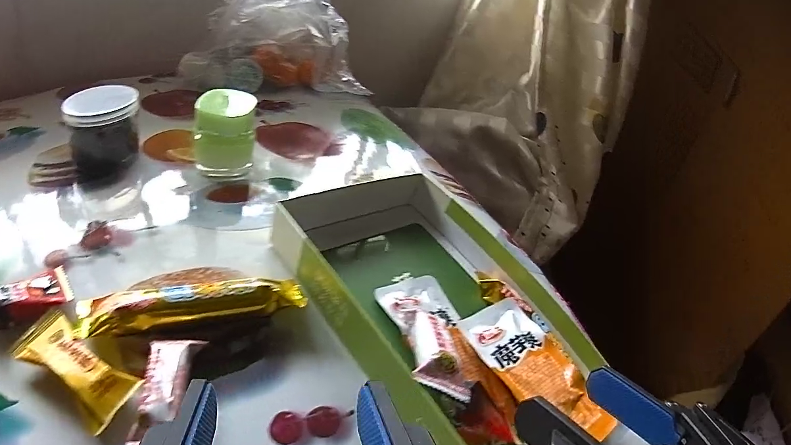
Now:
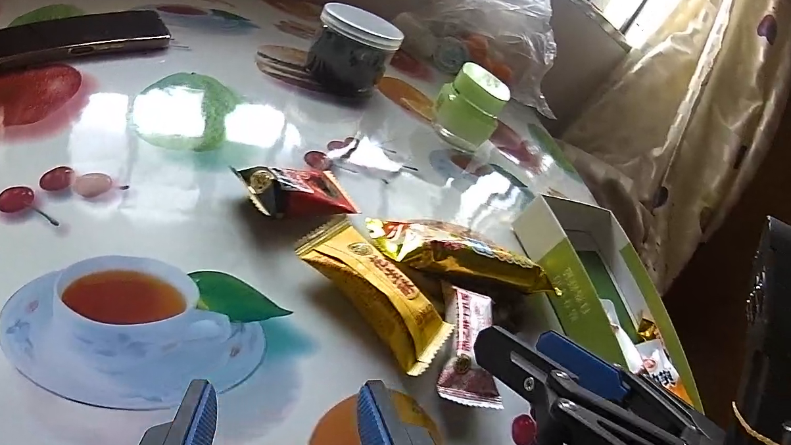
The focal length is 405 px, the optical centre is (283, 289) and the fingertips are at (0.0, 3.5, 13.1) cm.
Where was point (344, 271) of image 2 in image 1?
[39, 361]
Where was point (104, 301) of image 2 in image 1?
out of view
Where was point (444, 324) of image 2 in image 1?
[139, 381]
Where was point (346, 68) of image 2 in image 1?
[101, 149]
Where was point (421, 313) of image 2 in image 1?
[96, 382]
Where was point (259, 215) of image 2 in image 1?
out of view
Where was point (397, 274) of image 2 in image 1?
[79, 351]
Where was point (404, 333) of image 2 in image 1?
[81, 403]
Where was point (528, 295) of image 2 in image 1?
[271, 316]
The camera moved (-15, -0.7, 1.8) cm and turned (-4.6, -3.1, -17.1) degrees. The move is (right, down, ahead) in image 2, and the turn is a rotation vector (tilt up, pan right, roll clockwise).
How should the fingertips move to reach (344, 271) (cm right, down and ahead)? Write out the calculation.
Same point in image 1: (39, 361)
Lens distortion: too large to triangulate
Depth by eye ≈ 17.5 cm
Right of the camera = (x − centre x) × depth ÷ focal length = (344 − 283) × 17.5 ÷ 405 = 2.6 cm
Down from the camera = (y − centre y) × depth ÷ focal length = (271 − 289) × 17.5 ÷ 405 = -0.8 cm
Offset = (right, down, depth) − fingertips = (2.6, -0.8, 17.5) − (0.0, 3.5, 13.1) = (2.6, -4.3, 4.4) cm
Is that point where the fingertips would close? no
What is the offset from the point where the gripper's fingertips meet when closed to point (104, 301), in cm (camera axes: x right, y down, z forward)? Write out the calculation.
Same point in image 1: out of view, so can't triangulate
Depth by eye ≈ 15.2 cm
Right of the camera ≈ -7.2 cm
Down from the camera ≈ 0.5 cm
Offset = (right, down, depth) − fingertips = (-7.2, 0.5, 15.2) − (0.0, 3.5, 13.1) = (-7.2, -3.0, 2.1) cm
Is that point where the fingertips would close? no
